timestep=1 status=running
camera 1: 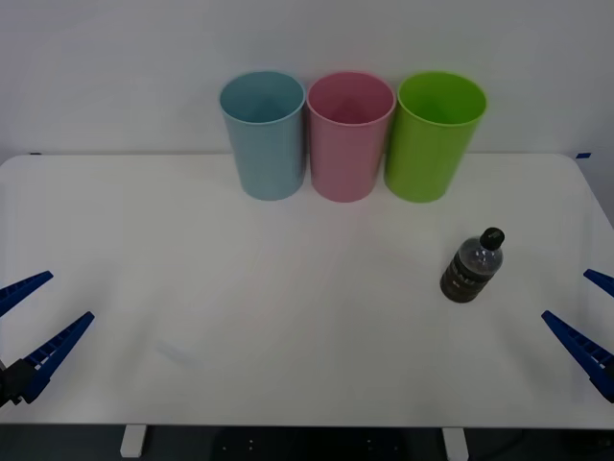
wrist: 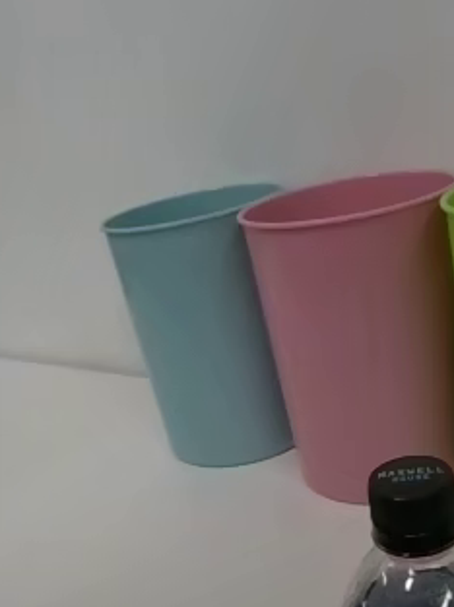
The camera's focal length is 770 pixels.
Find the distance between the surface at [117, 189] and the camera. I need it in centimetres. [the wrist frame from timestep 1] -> 87.4 cm.
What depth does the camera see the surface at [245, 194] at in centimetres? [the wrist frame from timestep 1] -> 74.0 cm.
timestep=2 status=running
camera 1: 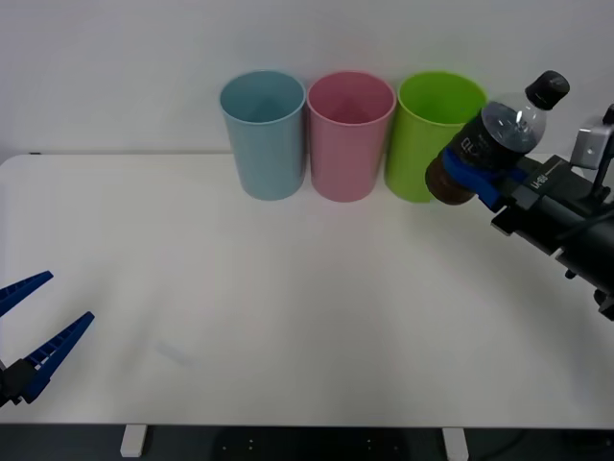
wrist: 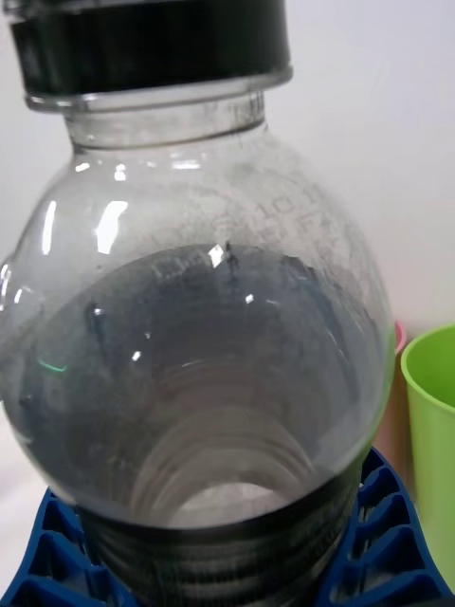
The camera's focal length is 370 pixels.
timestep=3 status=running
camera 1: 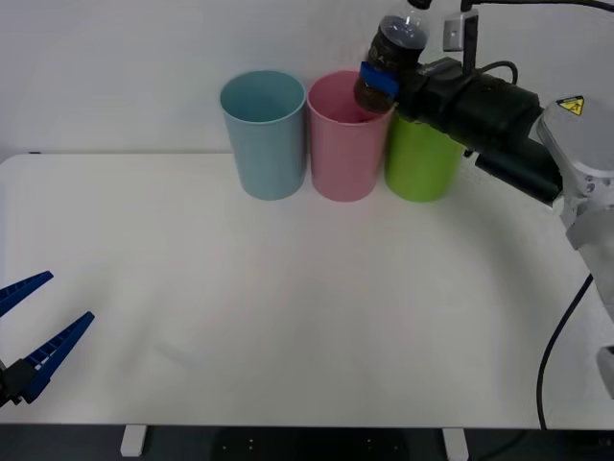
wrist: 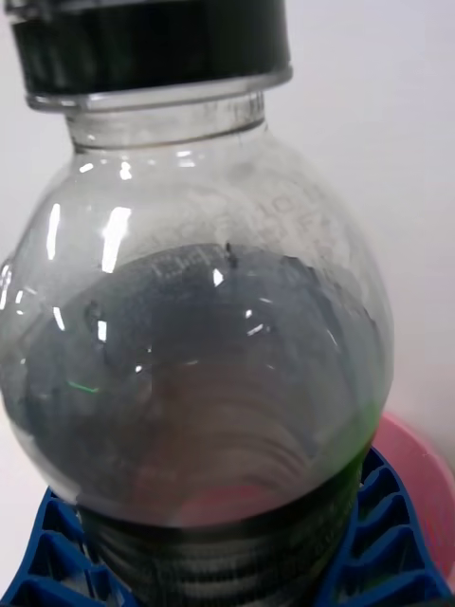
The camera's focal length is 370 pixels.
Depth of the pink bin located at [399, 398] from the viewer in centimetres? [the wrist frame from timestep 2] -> 35.6 cm.
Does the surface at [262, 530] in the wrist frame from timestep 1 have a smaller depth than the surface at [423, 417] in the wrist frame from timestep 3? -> No.
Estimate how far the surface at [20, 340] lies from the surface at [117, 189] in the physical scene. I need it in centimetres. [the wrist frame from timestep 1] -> 35.5 cm.
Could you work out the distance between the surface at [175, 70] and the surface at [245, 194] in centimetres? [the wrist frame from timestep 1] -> 13.4 cm.
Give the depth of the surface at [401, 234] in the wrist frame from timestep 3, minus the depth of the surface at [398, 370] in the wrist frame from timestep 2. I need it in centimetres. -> -13.0 cm.
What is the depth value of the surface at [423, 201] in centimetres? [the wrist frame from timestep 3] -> 20.0 cm.
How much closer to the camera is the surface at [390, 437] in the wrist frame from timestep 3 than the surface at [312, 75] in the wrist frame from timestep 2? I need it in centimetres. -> 13.0 cm.
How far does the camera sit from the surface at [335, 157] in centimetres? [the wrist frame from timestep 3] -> 22.1 cm.
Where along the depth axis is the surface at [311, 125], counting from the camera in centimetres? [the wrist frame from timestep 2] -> 41.1 cm.
